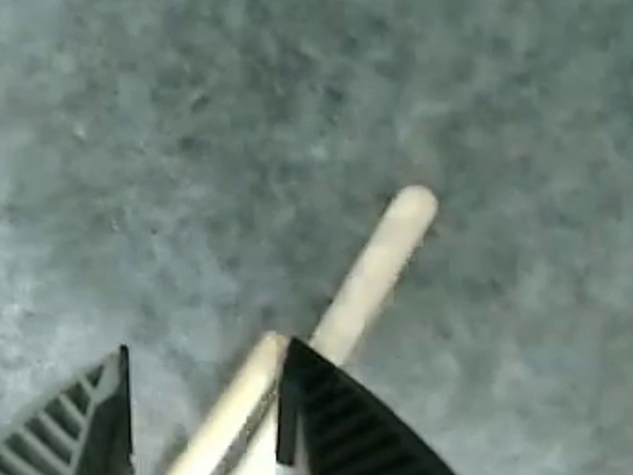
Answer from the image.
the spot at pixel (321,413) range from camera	10.9 centimeters
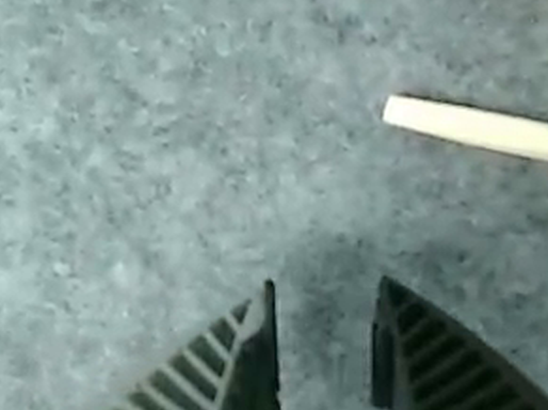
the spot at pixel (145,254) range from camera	12.5 centimeters
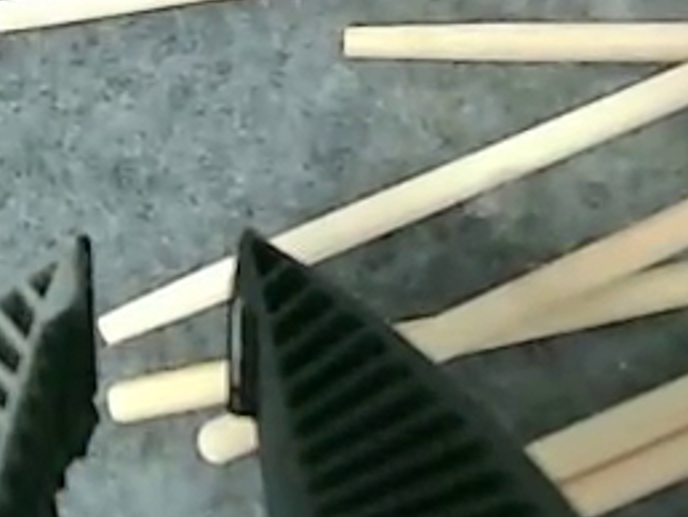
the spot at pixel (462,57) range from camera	16.2 centimeters
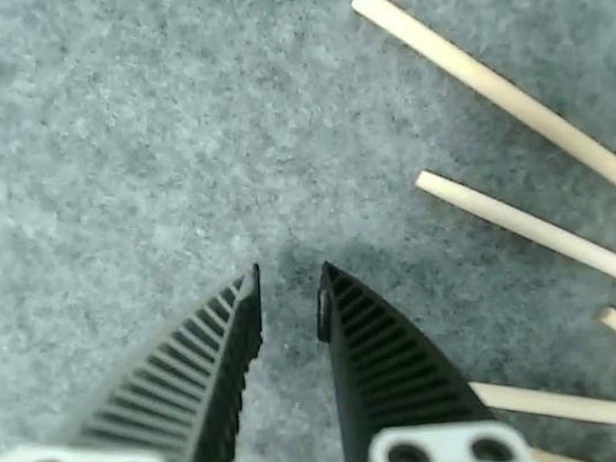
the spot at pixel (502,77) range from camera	11.7 centimeters
